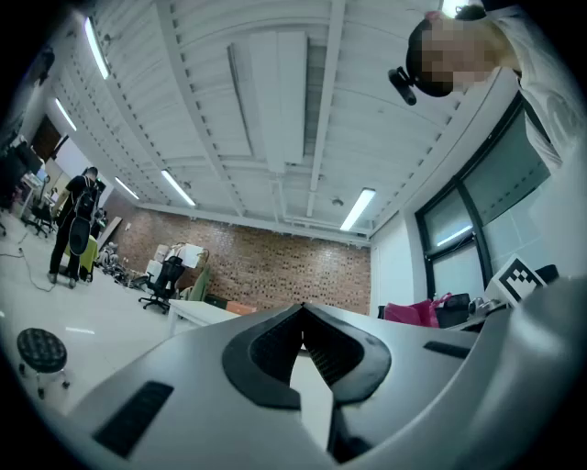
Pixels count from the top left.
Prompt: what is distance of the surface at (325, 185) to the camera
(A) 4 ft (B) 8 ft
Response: B

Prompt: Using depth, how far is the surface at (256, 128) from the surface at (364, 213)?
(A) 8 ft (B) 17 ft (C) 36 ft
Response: A

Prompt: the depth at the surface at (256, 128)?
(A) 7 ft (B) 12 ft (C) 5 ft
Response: C

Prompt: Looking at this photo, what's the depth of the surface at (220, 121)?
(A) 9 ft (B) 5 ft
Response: B

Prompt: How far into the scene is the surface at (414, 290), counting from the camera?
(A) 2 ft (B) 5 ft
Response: B

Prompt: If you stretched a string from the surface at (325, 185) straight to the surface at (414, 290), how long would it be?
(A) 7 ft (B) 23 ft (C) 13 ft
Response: A

